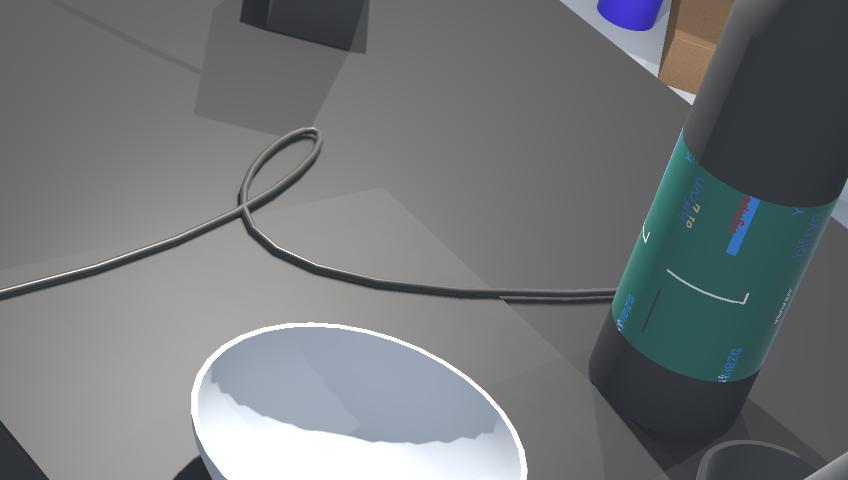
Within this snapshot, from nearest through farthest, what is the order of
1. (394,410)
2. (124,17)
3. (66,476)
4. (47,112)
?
(66,476) → (394,410) → (47,112) → (124,17)

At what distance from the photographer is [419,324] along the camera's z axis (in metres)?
1.280

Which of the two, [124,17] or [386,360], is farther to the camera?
[124,17]

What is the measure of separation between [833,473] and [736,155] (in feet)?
0.766

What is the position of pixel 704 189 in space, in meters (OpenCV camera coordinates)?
(0.142, -0.026, 1.190)

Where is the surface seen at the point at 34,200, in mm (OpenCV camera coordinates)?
(-212, -22, 1277)

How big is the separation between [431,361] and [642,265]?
132 millimetres

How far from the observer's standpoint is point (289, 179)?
1355 millimetres

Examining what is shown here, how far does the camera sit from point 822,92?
1.142 metres

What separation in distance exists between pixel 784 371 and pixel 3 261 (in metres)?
0.449

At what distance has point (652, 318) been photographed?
123.4 cm

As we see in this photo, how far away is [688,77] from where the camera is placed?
252.8cm

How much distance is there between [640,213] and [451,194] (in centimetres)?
12.5

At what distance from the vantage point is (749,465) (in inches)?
45.17

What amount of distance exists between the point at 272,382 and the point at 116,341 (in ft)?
0.285

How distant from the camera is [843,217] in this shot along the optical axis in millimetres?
2798

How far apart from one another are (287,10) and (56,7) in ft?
0.480

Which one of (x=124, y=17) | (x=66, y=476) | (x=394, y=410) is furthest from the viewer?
(x=124, y=17)

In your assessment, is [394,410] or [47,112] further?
[47,112]

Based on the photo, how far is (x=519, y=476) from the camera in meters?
1.127

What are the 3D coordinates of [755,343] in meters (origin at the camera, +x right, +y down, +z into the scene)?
(0.175, 0.055, 1.237)

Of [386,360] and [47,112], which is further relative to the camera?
[47,112]

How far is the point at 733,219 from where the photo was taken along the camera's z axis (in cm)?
118.7
